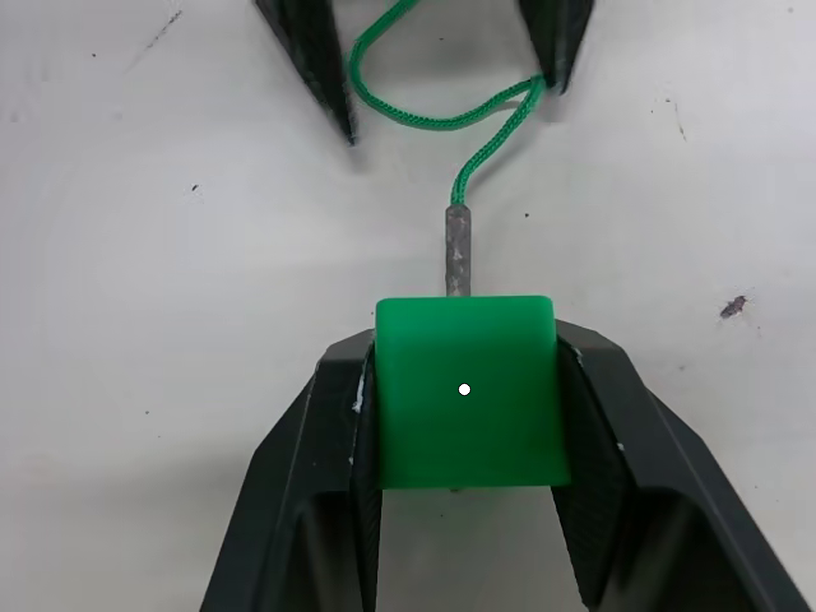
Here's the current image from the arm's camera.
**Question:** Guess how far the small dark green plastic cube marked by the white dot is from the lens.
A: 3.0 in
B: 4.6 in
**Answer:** A: 3.0 in

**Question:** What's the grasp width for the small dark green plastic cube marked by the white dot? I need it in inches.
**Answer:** 1.1 in.

